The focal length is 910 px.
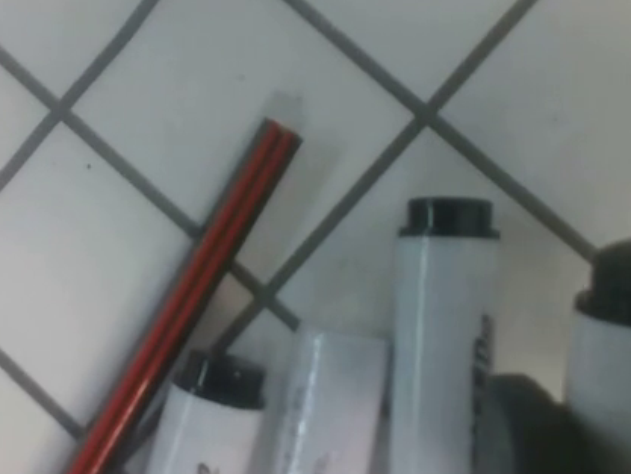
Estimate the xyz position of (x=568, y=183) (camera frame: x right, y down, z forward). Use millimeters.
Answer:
(43, -9, 160)

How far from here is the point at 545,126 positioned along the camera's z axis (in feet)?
0.53

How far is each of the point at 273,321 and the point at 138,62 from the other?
0.05 metres

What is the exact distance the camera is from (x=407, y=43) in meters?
0.16

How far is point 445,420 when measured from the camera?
0.479 ft

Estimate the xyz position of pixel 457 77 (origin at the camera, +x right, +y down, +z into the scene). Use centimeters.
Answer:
(2.5, -2.8, 16.3)

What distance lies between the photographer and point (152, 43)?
0.17 meters

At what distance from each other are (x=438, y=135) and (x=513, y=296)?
3.1 cm

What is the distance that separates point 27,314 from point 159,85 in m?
0.05

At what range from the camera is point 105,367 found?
166 mm

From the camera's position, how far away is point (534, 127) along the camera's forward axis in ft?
0.53

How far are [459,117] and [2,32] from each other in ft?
0.28

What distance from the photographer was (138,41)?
16.9cm

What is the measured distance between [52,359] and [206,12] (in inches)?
2.77

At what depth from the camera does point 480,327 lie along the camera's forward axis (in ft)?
0.48

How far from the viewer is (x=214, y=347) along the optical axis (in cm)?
16.3

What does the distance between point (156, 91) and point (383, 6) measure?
0.143 ft

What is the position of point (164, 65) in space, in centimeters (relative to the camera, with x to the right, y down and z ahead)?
(-2.8, -3.2, 16.9)
